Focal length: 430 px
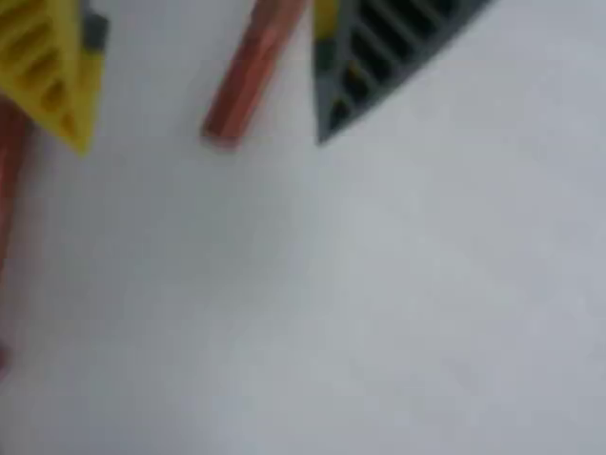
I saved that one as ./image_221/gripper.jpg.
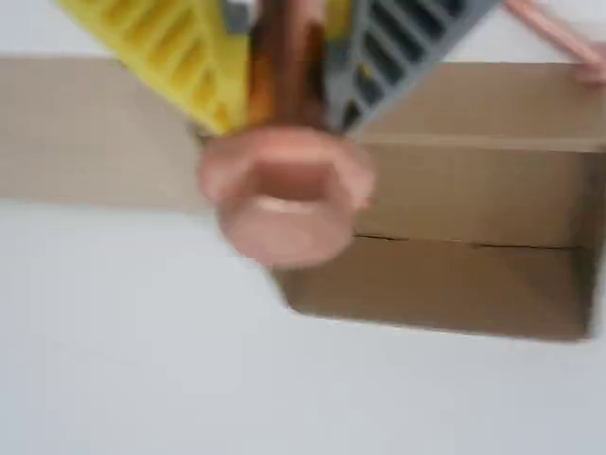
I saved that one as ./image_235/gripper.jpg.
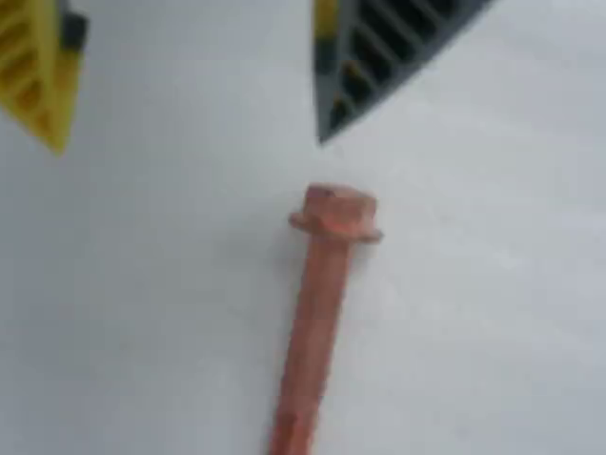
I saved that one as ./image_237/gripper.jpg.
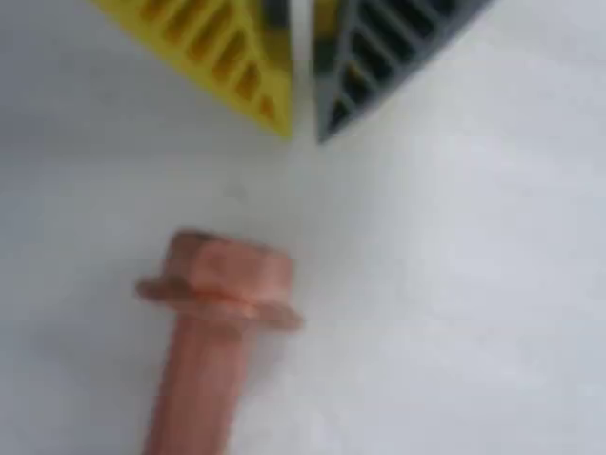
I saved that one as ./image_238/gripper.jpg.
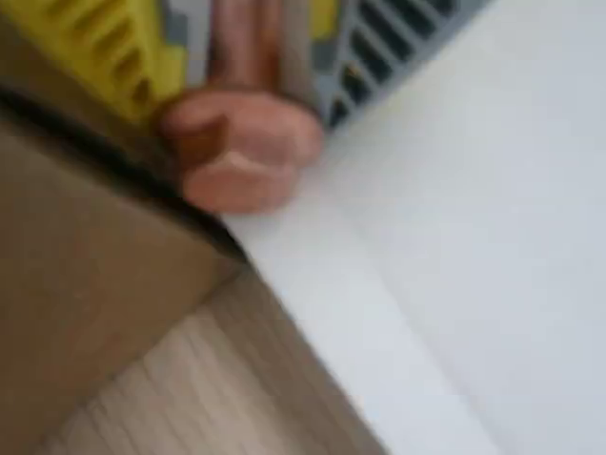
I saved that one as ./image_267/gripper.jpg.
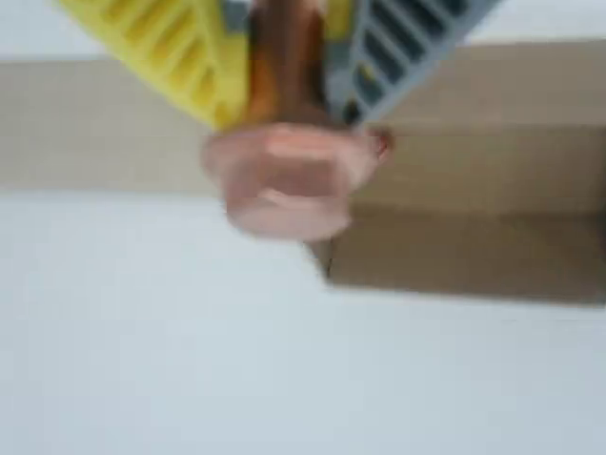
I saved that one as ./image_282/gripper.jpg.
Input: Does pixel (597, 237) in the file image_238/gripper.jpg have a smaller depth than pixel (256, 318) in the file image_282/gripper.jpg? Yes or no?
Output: yes
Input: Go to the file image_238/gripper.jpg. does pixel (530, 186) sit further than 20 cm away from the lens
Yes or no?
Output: no
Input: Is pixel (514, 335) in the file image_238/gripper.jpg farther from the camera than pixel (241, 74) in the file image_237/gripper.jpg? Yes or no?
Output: no
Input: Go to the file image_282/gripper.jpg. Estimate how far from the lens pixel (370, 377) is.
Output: approx. 35.1 cm
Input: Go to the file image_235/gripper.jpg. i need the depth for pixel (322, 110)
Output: approx. 8.3 cm
